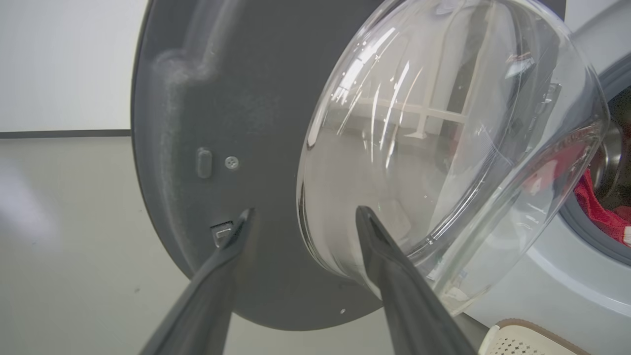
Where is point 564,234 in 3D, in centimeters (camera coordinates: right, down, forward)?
(41.5, 7.5, 38.5)

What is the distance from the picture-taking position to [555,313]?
420 millimetres

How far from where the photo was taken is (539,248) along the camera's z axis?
0.411m

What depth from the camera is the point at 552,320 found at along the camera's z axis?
1.400 feet

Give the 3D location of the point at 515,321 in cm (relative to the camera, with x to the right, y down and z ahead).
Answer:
(36.3, 24.0, 42.2)

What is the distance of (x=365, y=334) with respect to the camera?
50.6 centimetres

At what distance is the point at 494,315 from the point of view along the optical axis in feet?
1.700

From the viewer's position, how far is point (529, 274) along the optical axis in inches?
17.19

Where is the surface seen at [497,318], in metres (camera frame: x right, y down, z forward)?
(0.398, 0.283, 0.513)

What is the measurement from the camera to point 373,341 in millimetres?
498

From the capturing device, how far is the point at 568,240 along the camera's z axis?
15.05 inches

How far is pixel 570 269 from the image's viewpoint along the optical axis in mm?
388
